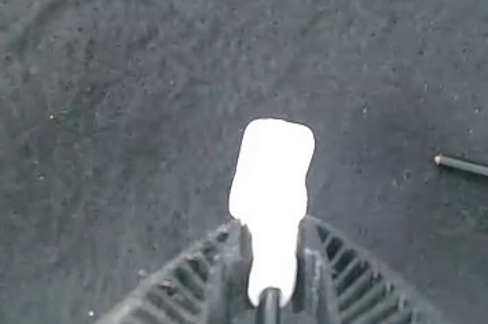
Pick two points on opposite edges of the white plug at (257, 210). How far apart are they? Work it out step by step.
True span ~ 1.7 cm
Edge pixels: (229, 206), (302, 217)
Apparent span = sqrt((302 - 229)**2 + (217 - 206)**2) = 74 px
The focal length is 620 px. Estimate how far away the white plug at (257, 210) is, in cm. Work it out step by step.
Depth = focal length * true span / apparent span = 620 * 1.7 / 74 = 14.2 cm
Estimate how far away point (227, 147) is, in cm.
18.1
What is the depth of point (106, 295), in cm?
17.8
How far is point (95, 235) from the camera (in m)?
0.179
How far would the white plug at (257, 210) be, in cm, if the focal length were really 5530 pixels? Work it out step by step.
Depth = focal length * true span / apparent span = 5530 * 1.7 / 74 = 127.0 cm
